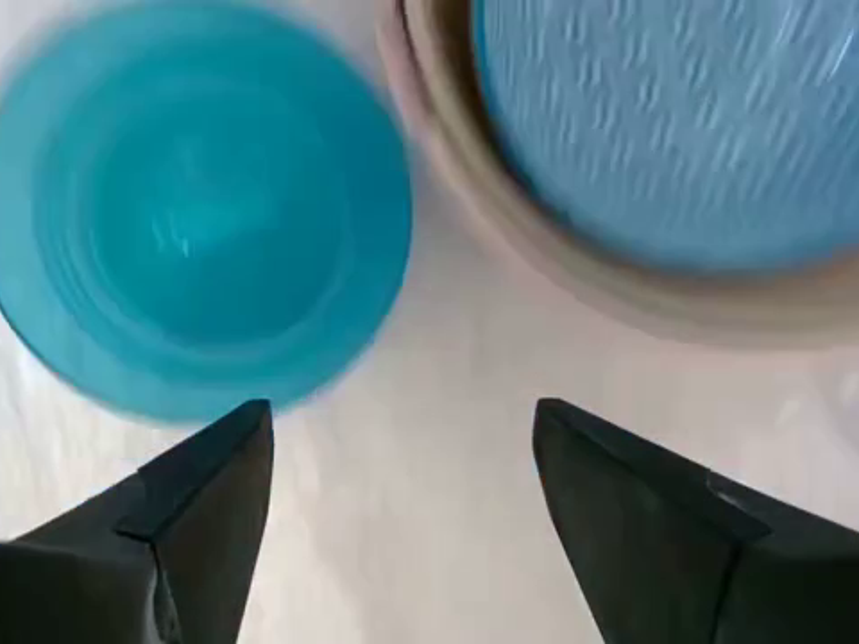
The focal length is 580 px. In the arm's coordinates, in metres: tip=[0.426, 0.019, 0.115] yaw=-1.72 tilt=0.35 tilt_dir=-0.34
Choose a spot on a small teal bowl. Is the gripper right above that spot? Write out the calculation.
Small teal bowl: pixel (187, 206)
Spot straight below the gripper: (366, 383)
Offset right in the picture ≈ -0.055 m
Offset up in the picture ≈ 0.055 m
Picture right, in the arm's axes = (cos(yaw), sin(yaw)) = (cos(-1.72), sin(-1.72)) = (-0.149, -0.989)
Picture up, in the arm's axes = (-sin(yaw), cos(yaw)) = (0.989, -0.149)
Move = offset right × picture right + offset up × picture up = -0.055 × (-0.149, -0.989) + 0.055 × (0.989, -0.149) = (0.063, 0.046) m
Target = tip + move = (0.426, 0.019) + (0.063, 0.046) = (0.489, 0.065) m
Length of the move = √(0.063² + 0.046²) = 0.078 m
Lined up (within 0.02 m)? 0.078 ≥ 0.02, so no
